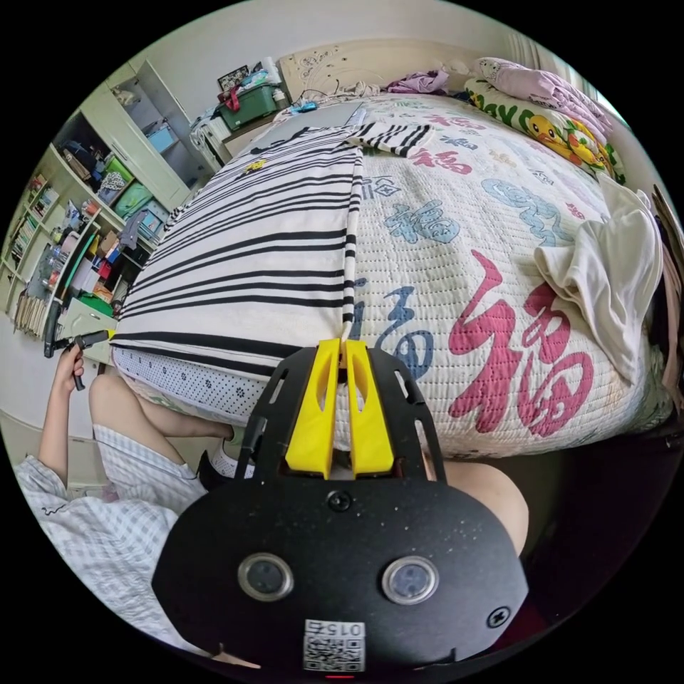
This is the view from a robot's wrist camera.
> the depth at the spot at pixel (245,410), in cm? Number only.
24
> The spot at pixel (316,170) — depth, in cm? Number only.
36
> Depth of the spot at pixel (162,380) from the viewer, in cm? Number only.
29
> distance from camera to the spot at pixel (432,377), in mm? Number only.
198
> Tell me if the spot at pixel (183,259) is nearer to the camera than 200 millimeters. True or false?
False
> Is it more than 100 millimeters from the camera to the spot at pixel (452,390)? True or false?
True
